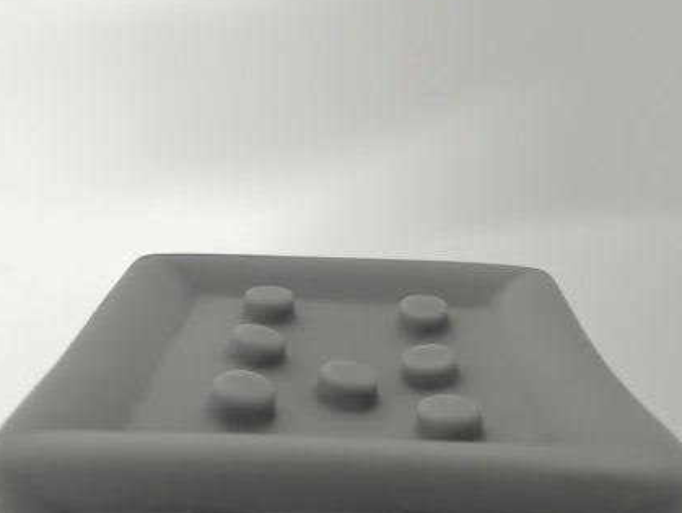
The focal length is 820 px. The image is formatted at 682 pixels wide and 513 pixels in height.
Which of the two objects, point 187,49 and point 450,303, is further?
point 187,49

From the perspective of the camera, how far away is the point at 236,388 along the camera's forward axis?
0.07 metres

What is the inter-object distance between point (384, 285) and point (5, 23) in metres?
0.16

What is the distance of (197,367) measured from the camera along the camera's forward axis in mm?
83

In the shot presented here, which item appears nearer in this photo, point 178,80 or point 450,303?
point 450,303

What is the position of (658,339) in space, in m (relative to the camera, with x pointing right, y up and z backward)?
(0.091, -0.024, -0.238)

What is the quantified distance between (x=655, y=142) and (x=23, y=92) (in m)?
0.17

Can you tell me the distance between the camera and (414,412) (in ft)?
0.26

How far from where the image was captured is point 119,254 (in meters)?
0.23

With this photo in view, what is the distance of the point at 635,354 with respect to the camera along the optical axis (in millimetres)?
239

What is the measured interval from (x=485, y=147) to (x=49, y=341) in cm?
13.7

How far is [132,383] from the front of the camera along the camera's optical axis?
0.259 ft

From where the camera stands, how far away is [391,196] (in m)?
0.23

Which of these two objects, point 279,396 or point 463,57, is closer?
point 279,396

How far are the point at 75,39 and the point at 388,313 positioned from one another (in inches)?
6.10

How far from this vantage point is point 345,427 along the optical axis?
74 millimetres

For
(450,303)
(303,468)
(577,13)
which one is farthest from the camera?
(577,13)

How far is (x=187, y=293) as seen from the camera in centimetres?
9.9

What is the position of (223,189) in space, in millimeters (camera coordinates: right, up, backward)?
(-32, 18, -228)

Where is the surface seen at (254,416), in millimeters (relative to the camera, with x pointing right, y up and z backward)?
(-8, -14, -74)

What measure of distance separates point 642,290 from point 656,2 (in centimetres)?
7.7

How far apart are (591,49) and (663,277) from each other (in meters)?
0.07

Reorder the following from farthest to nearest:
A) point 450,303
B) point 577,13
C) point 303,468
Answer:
1. point 577,13
2. point 450,303
3. point 303,468
